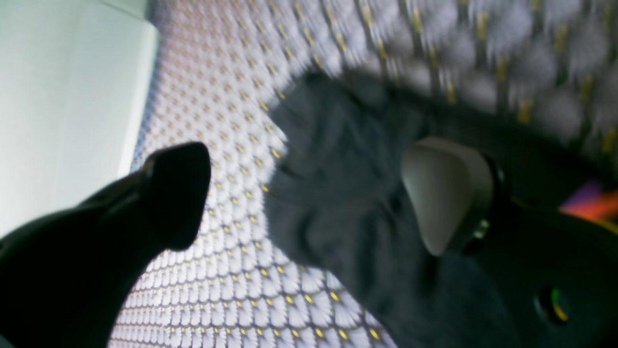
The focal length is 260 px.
### How far back from the lens is the surface at [136, 146]?
I'd estimate 58.2 cm.

### The surface at [327, 276] or the surface at [272, 297], farther from camera?
The surface at [272, 297] lies farther out.

### how much deeper in the frame is the surface at [28, 57] than the surface at [346, 60]
Roughly 26.1 cm.

